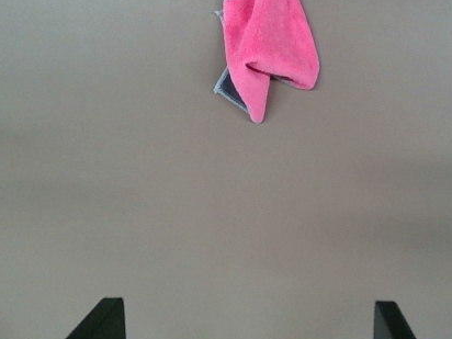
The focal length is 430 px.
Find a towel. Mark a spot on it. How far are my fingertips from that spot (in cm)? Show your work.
Where the fingertips would meet: pixel (253, 309), depth ≈ 16.4 cm
Towel: pixel (270, 44), depth ≈ 50.6 cm
Forward = object depth - fingertip depth = 50.6 - 16.4 = 34.2 cm
Right of the fingertips ≈ -0.2 cm
Down from the fingertips ≈ -19.2 cm
Straight-line distance = sqrt(forward^2 + right^2 + down^2) = sqrt(34.2^2 + (-0.2)^2 + (-19.2)^2) = 39.2 cm
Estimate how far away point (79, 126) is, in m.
0.584
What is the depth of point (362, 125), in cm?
58.3
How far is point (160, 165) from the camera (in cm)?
59.7
